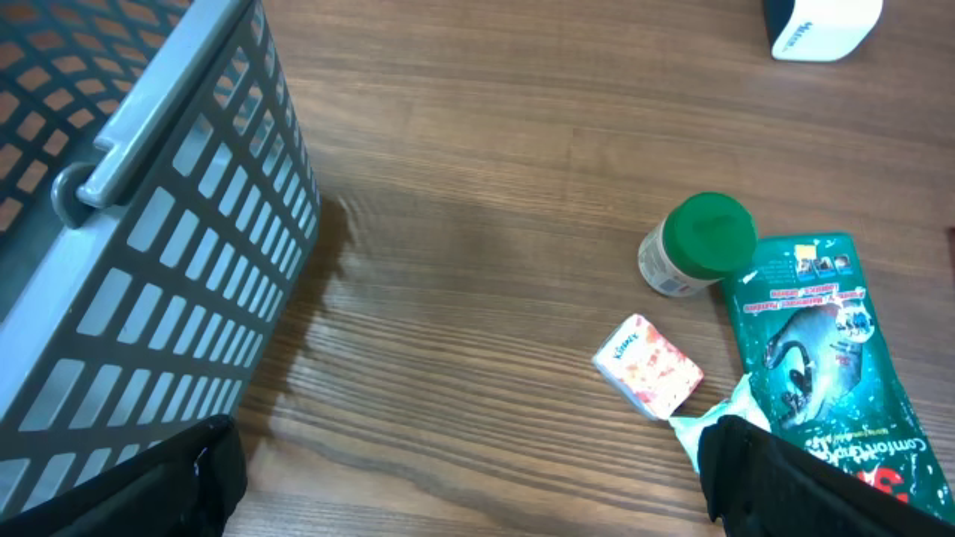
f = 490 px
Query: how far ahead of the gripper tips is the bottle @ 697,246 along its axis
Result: About 11 inches, forward only.
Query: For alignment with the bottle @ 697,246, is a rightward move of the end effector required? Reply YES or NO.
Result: YES.
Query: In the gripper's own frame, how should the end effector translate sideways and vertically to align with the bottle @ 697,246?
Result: Go 7 inches to the right and 3 inches down.
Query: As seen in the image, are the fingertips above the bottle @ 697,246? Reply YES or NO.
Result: NO.
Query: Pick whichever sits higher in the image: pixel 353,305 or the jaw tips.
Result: In the image, pixel 353,305 appears higher than the jaw tips.
